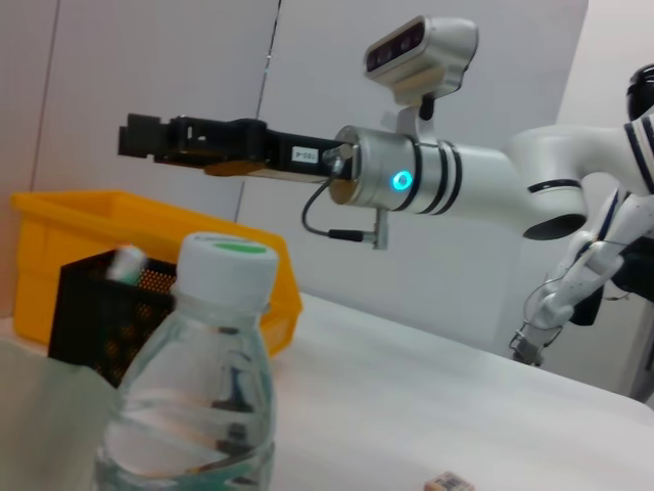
(1) camera distance: the pen holder @ (97, 318) less than the bottle @ (195, 400)?
Solution: no
(2) camera distance: the spot at pixel (65, 323) less than the spot at pixel (244, 197)?
Solution: yes
(3) camera distance: the yellow trash can @ (93, 230) less than the spot at pixel (215, 252)?
Solution: no
(4) camera distance: the spot at pixel (538, 346) less than the spot at pixel (408, 460)?
Solution: no
(5) camera distance: the spot at pixel (185, 74) less than the spot at pixel (60, 474)?
Solution: no
(6) What's the spatial distance between the yellow trash can @ (93, 230) and the bottle @ (195, 400)? Answer in a sentence.
Solution: In the real scene, the yellow trash can @ (93, 230) and the bottle @ (195, 400) are separated by 32.6 centimetres, point to point.
